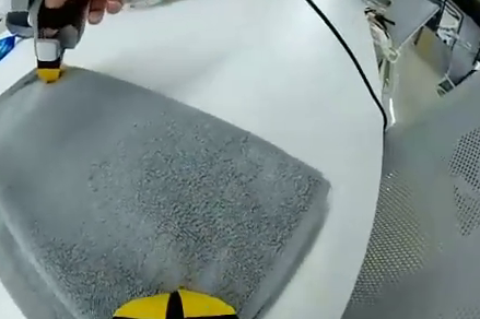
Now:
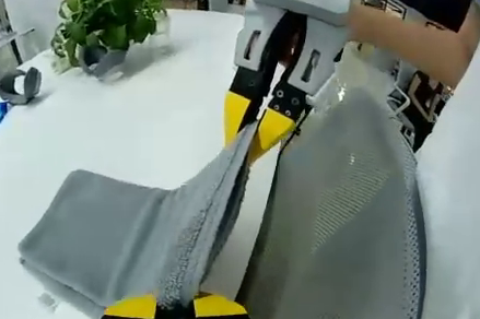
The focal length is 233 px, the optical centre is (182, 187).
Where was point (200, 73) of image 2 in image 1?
[263, 8]
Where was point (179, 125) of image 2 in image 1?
[235, 53]
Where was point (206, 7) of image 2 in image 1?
out of view
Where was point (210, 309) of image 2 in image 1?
on the gripper
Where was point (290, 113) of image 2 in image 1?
moved
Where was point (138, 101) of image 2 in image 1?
[175, 23]
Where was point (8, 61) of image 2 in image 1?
hidden
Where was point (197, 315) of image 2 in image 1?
on the gripper
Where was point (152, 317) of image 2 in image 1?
on the gripper
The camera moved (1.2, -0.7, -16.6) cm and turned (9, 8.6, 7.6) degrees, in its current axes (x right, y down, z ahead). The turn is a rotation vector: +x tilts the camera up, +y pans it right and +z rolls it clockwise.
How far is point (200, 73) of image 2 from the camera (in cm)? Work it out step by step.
Same point in image 1: (263, 8)
Lens distortion: too large to triangulate
Depth ≈ 58.4 cm
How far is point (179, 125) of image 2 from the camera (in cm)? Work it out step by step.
Same point in image 1: (235, 53)
Lens distortion: too large to triangulate
Depth ≈ 43.9 cm
